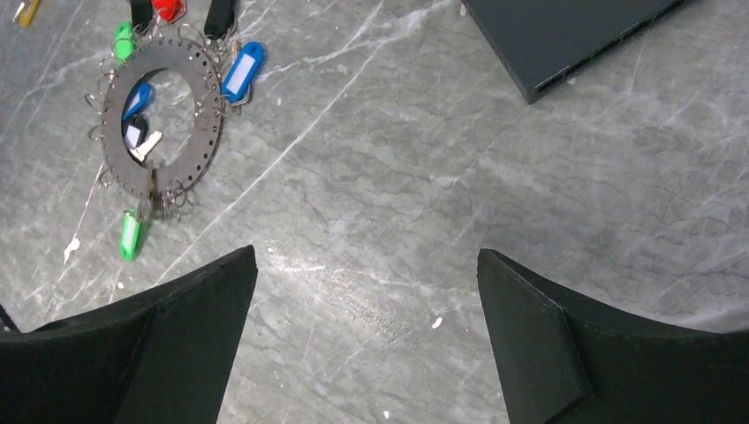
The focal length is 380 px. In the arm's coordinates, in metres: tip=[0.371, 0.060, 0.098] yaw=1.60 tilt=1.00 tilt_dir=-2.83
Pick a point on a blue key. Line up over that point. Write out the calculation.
Blue key: pixel (248, 64)
Spot straight below the gripper: (431, 251)
Offset right in the image ≈ -0.136 m
Offset up in the image ≈ 0.137 m
Image right, in the arm's axes = (cos(yaw), sin(yaw)) = (cos(1.60), sin(1.60)) = (-0.029, 1.000)
Image up, in the arm's axes = (-sin(yaw), cos(yaw)) = (-1.000, -0.029)
Move = offset right × image right + offset up × image up = -0.136 × (-0.029, 1.000) + 0.137 × (-1.000, -0.029) = (-0.133, -0.140) m
Goal = tip + move = (0.371, 0.060) + (-0.133, -0.140) = (0.238, -0.080) m
Length of the move = √((-0.133)² + (-0.140)²) = 0.193 m
Lined up already (within 0.02 m)? 0.193 ≥ 0.02, so no
